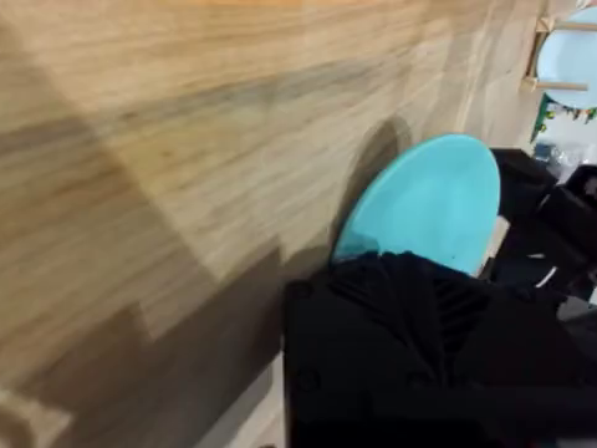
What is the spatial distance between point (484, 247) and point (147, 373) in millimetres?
176

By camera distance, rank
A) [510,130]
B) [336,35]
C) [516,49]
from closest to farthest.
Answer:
1. [336,35]
2. [516,49]
3. [510,130]

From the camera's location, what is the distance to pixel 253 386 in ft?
0.535

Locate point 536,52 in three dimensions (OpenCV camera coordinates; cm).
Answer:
(29.6, -21.3, 58.4)

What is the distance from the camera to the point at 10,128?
67mm

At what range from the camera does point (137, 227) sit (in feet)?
0.310

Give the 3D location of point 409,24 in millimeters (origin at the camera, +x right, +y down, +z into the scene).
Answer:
(48, -86, 199)

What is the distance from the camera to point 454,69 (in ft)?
0.941

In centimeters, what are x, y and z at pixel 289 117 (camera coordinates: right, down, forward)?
(-0.3, -3.2, 13.5)

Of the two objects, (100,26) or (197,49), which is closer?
(100,26)

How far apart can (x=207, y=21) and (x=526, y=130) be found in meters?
0.862

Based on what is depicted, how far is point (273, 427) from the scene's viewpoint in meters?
0.190

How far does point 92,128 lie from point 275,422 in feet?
0.511

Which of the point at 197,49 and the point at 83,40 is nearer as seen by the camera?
the point at 83,40

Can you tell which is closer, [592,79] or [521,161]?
[521,161]

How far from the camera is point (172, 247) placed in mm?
106

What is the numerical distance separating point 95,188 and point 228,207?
1.68 inches

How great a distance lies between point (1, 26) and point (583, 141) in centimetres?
297.9

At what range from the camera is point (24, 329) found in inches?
3.06

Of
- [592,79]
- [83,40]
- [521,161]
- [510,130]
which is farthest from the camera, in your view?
[510,130]

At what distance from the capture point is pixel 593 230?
0.992 feet

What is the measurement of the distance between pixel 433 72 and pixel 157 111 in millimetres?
197

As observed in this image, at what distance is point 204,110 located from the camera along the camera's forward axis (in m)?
0.103
